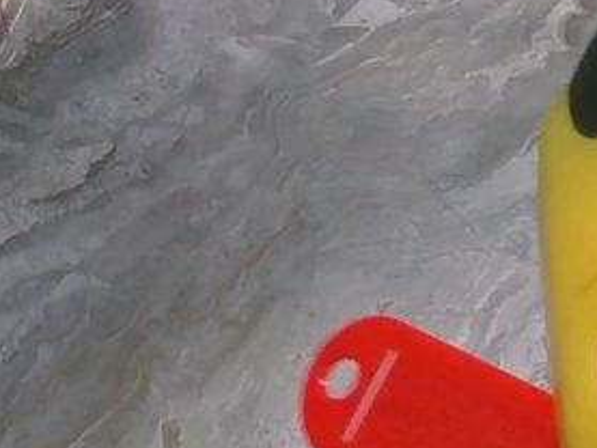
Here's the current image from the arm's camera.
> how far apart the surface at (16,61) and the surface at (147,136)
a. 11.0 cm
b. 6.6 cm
b
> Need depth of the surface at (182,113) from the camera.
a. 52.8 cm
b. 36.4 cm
b
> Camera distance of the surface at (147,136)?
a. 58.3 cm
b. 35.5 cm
b
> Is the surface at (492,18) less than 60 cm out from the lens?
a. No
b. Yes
b
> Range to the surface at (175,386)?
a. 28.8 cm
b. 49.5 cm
a
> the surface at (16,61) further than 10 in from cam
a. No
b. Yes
b
